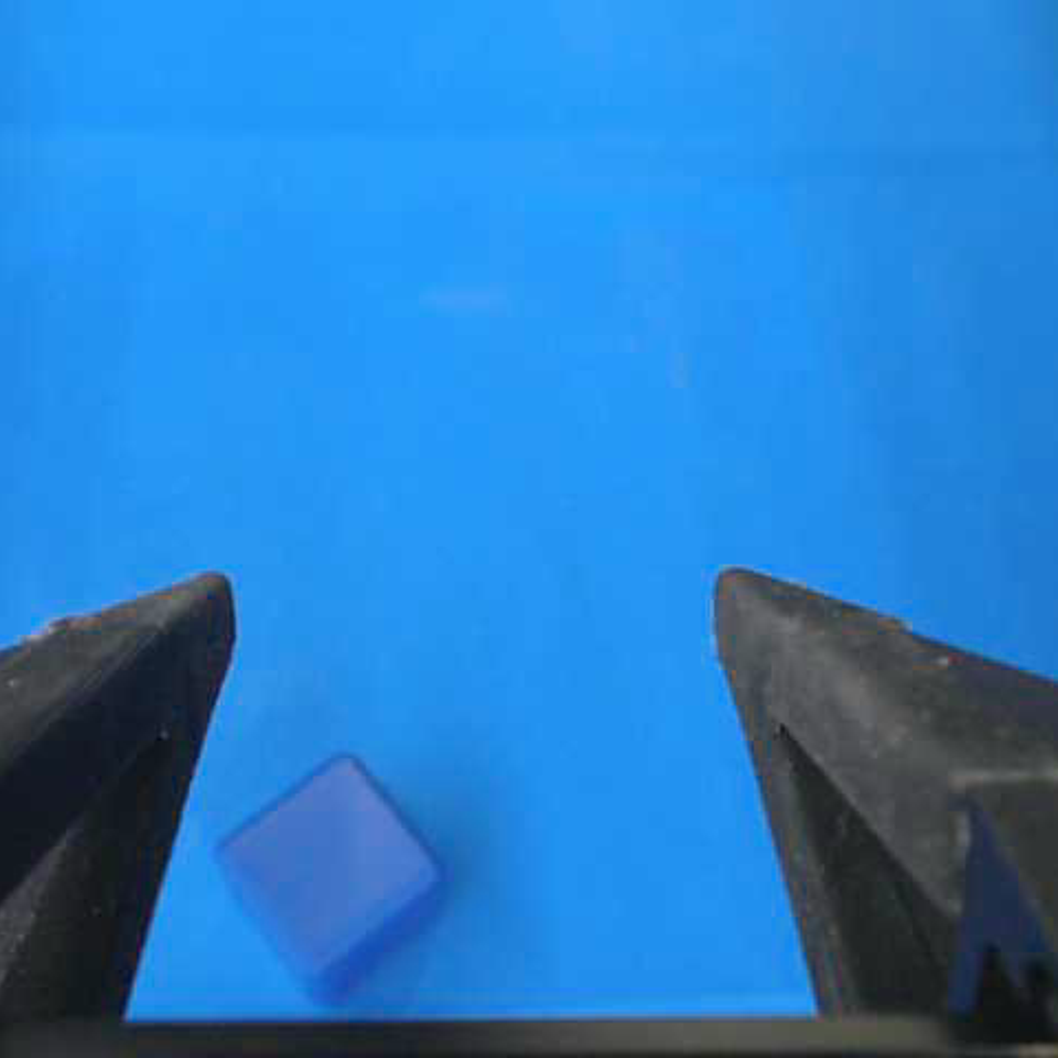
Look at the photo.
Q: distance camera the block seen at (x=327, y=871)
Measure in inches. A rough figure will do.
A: 13 in
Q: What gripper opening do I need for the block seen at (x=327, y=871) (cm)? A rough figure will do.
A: 4 cm
